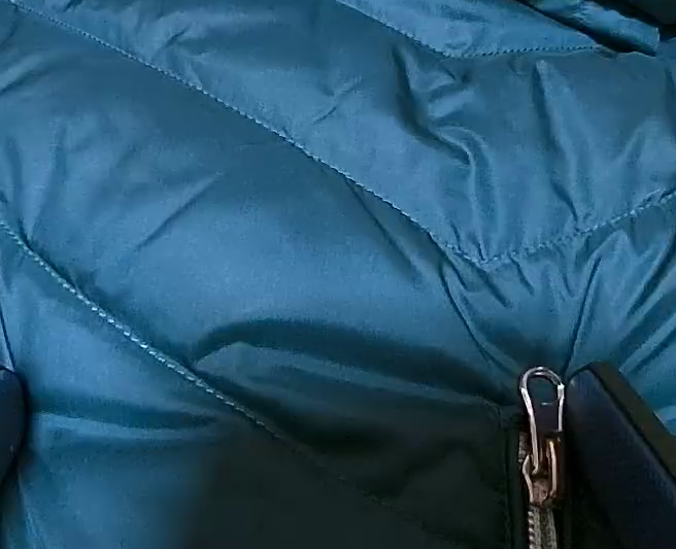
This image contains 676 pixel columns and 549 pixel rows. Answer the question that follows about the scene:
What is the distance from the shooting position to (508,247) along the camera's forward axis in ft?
0.379

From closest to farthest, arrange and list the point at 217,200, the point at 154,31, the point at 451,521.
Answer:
the point at 451,521 < the point at 217,200 < the point at 154,31

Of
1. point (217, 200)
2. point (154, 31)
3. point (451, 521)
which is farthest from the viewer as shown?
point (154, 31)

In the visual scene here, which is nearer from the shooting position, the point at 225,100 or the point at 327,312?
the point at 327,312

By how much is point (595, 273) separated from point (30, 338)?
0.103m

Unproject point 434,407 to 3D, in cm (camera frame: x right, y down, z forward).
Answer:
(1.6, 2.2, 10.2)

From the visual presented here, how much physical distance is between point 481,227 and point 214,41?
7.2 cm

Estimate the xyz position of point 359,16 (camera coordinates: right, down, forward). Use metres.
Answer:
(0.006, -0.061, 0.143)

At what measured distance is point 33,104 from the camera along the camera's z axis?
128mm

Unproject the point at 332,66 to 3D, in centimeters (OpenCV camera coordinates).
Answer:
(-0.1, -4.5, 13.2)

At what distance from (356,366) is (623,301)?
0.051 metres

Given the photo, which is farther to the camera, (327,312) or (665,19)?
(665,19)

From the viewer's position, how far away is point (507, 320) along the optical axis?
110 mm

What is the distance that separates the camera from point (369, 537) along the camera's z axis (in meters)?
0.091

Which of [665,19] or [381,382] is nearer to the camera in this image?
[381,382]

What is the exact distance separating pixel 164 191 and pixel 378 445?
61 mm

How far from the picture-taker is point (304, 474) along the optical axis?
0.095 metres

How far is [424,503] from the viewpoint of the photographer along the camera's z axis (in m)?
0.095

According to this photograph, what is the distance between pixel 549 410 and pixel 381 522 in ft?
0.113

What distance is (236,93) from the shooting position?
128 mm

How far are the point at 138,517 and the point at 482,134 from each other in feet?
0.315

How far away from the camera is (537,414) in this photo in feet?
0.340

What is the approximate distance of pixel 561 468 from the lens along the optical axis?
0.099 meters
